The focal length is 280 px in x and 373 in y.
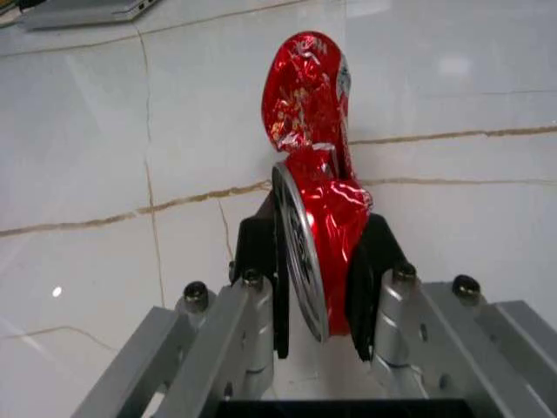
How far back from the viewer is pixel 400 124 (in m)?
0.18

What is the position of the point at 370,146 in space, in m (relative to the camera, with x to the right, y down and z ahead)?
(0.058, -0.029, 0.174)

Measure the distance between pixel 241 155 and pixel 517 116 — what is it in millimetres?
169

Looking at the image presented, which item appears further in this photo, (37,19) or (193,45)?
(37,19)

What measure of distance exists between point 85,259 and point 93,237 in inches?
0.54

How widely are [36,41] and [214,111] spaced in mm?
458

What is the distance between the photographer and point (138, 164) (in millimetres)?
213

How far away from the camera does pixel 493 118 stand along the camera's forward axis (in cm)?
16.7

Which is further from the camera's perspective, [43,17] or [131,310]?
[43,17]

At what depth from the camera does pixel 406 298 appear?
0.08 metres

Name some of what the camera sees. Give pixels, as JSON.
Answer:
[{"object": "crushed red can", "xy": [316, 165]}]

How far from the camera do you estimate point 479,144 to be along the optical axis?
15.8cm

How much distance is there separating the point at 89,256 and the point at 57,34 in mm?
464

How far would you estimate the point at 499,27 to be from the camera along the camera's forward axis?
22.1 cm

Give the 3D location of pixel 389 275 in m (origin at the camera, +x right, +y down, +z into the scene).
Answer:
(0.036, 0.016, 0.090)

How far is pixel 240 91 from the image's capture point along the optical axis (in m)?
0.24

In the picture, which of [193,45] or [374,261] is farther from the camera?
[193,45]

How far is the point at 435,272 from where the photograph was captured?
12.3 centimetres
